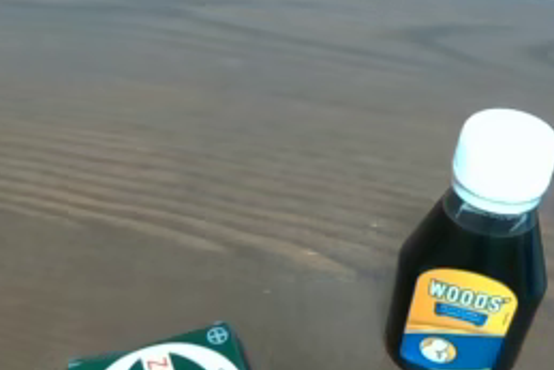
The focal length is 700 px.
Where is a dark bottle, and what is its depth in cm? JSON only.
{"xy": [471, 259], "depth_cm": 23.6}
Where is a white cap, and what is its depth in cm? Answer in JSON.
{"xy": [510, 140], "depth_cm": 21.5}
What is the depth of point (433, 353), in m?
0.271
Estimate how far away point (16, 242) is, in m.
0.340
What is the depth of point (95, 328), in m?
0.301
